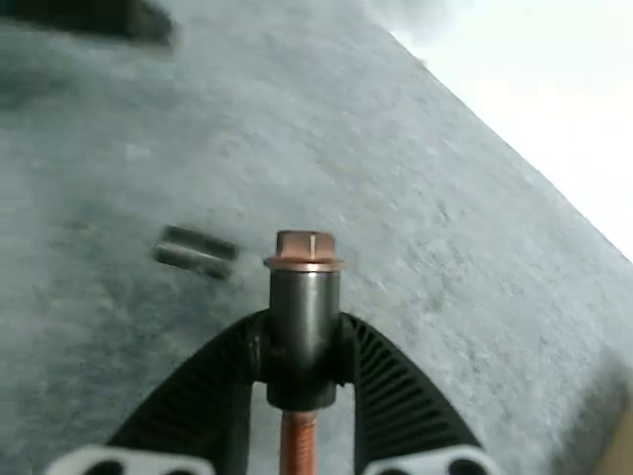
Question: Distance of the copper bolt seen at [306, 248] from the lens in centimeters? No need to be exact. Number only.
Answer: 12

Question: What's the distance from my viewpoint to the loose sleeve seen at [197, 252] in centimeters? No need to be exact. Number only.
Answer: 20

Question: Not the pixel distance, the real one: how far is the copper bolt seen at [306, 248] from the surface at [178, 298] in centimeters? No need to be exact. Number only.
Answer: 10

Question: I'm wondering how far the black sleeve seen at [304, 302] is from the loose sleeve seen at [197, 252]. In centimeters, please. No need to be exact. Number only.
Answer: 10

Question: what depth is the black sleeve seen at [304, 302] at
In centimeters, please. No need to be exact. Number only.
Answer: 11

Question: How far does the surface at [295, 282] lie from the point of view of this shot in centimeters? No need to be exact. Number only.
Answer: 11

Question: I'm trying to figure out how much farther back the surface at [415, 170] is than the surface at [108, 181]. Any idea in centimeters? No need to be exact. Number only.
Answer: 13

Question: Order the surface at [401, 456] and the surface at [314, 349] by distance to the camera: which is closest?
Answer: surface at [401, 456]

